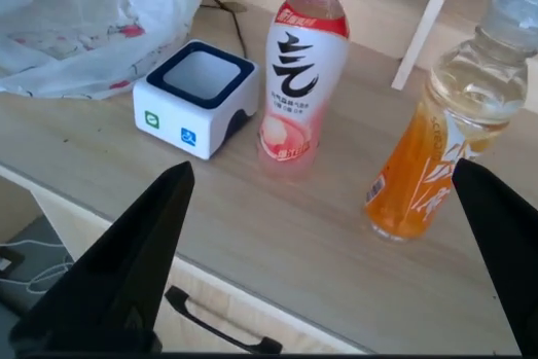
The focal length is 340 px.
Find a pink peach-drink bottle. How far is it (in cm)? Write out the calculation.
Pixel: (297, 83)
Edges: (265, 84), (333, 89)
Apparent size = √((333 - 265)² + (89 - 84)²) = 68 px
Actual size ≈ 5.7 cm
Depth = focal length · actual size / apparent size = 340 · 5.7 / 68 = 28.5 cm
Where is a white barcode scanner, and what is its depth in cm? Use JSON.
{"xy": [195, 98], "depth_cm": 34.4}
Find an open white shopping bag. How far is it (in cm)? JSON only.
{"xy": [76, 37], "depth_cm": 48.4}
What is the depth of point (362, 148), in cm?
43.0
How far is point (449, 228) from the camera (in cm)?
36.9
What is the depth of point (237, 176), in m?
0.367
